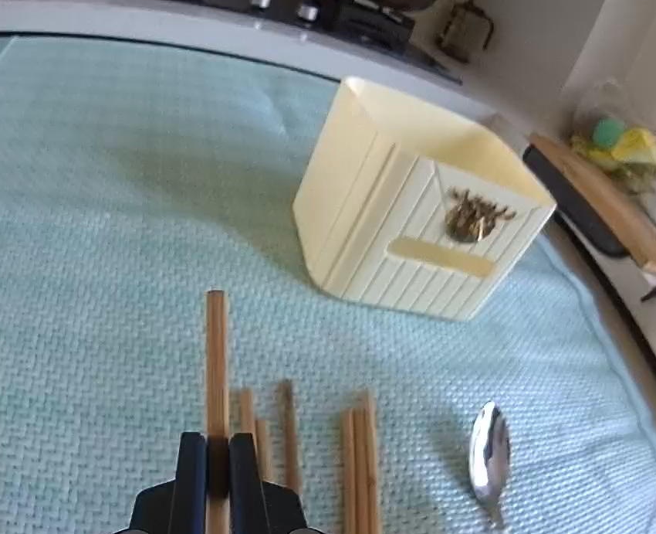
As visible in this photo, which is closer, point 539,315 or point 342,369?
point 342,369

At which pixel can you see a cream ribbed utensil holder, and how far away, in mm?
(417, 217), 303 mm

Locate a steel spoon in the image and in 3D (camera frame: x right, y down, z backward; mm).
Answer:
(489, 460), at (108, 116, -274)

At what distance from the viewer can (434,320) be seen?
1.250ft

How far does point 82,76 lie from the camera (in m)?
0.476

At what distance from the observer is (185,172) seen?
0.396 metres

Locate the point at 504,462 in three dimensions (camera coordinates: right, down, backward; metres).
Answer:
(0.120, 0.119, -0.277)

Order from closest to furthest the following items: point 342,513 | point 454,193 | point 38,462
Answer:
point 38,462, point 342,513, point 454,193

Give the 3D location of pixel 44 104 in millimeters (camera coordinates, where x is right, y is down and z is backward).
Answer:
(-275, -176, -404)

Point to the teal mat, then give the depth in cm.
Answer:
(0, 294), 23.2 cm

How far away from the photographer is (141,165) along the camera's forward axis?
1.243 feet

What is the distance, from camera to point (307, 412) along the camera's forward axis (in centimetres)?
26.4

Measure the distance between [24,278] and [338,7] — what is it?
851mm

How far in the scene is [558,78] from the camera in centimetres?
95.6

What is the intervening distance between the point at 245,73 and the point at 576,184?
1.702ft

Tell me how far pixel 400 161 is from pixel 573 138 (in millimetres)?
911

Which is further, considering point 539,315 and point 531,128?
point 531,128

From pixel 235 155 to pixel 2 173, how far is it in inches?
8.47

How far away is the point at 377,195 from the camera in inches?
11.53

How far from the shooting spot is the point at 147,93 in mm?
487
